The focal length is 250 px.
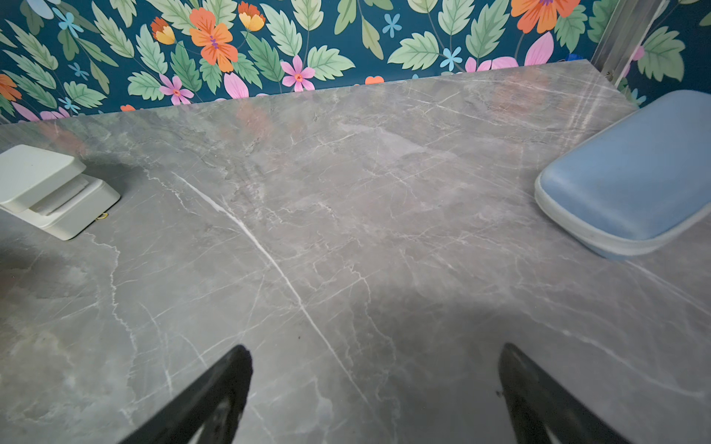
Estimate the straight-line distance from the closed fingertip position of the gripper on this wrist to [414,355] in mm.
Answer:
76

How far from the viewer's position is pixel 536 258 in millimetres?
182

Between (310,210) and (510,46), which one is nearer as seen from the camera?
(310,210)

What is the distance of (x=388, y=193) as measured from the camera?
0.24 metres

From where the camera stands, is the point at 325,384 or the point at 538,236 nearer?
the point at 325,384

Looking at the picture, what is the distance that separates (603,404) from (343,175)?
24.3 cm

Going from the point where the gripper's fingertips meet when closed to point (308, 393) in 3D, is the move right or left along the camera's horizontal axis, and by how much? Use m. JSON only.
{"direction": "left", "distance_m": 0.037}

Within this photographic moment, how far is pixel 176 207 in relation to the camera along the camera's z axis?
27.7 cm

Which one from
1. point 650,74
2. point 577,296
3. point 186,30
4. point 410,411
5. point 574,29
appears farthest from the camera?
point 186,30

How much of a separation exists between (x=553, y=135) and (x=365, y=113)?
0.22 m

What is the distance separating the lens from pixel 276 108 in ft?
1.28

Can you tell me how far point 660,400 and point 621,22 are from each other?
0.38 meters

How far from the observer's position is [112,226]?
0.895ft

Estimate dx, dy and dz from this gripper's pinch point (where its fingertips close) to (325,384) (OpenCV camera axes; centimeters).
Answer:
(-2.7, 4.9, 5.9)

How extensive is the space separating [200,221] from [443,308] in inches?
9.77

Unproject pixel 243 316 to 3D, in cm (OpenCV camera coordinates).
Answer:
(-9.6, 7.3, 18.8)

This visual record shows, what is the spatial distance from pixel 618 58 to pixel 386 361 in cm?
42.2

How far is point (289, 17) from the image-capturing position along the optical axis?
0.35 metres

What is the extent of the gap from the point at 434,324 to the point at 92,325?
27.1 centimetres

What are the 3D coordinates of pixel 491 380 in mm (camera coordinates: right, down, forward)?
(69, 90, 143)

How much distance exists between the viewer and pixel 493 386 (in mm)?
142

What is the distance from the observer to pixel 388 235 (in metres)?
0.21

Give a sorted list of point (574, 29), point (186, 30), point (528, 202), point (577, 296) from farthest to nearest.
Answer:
point (186, 30)
point (574, 29)
point (528, 202)
point (577, 296)

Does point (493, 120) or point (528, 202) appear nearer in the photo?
point (528, 202)

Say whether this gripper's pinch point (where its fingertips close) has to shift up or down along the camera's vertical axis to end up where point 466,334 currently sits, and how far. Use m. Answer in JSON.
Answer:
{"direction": "down", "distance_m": 0.022}

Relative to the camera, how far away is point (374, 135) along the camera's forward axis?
30.6cm

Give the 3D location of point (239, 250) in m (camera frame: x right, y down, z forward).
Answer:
(-0.120, 0.032, 0.227)
